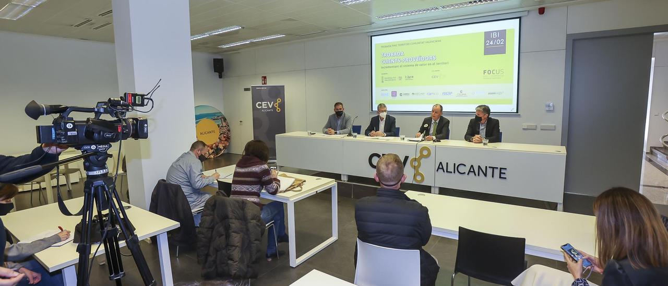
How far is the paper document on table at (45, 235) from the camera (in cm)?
202.0
